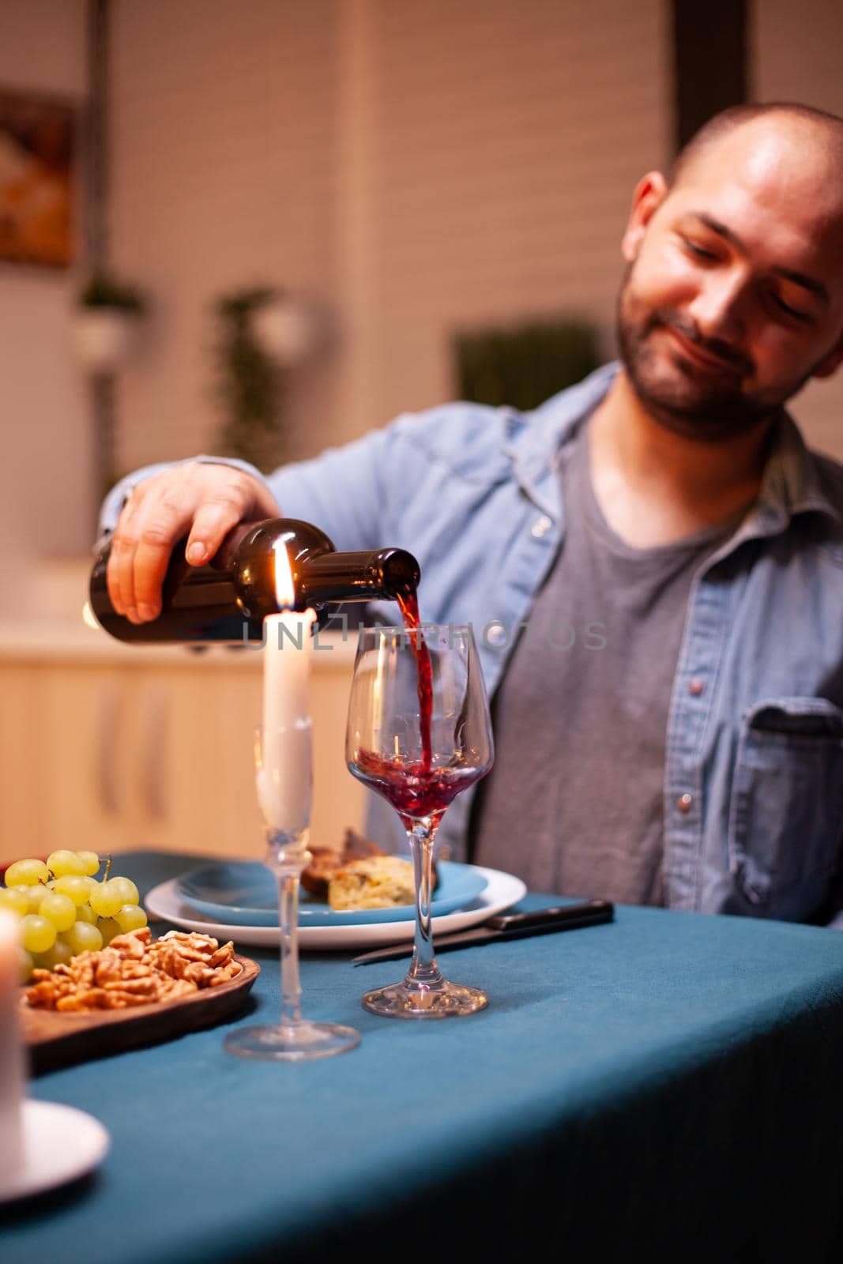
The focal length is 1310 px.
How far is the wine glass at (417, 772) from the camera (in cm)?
80.7
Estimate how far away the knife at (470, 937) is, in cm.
100.5
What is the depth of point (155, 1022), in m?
0.684
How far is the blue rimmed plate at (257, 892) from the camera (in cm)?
105.4
